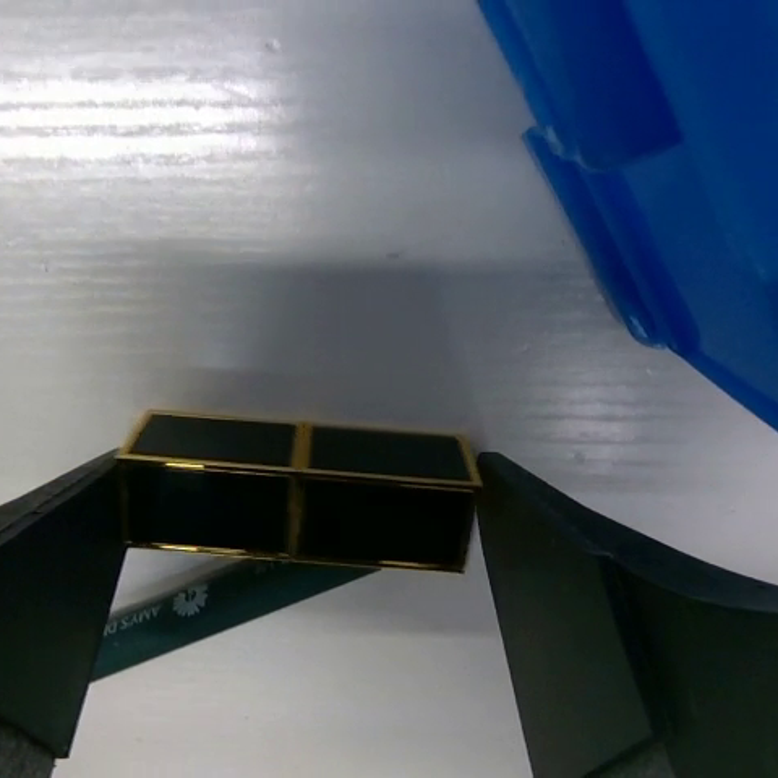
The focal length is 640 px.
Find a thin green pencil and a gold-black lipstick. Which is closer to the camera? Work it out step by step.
Thin green pencil: at (234, 597), depth ≈ 15.5 cm
Gold-black lipstick: at (299, 490), depth ≈ 13.0 cm
Depths: 13.0 < 15.5
Closer: gold-black lipstick
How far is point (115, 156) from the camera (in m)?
0.124
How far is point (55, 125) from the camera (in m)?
0.122
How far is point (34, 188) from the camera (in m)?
0.127
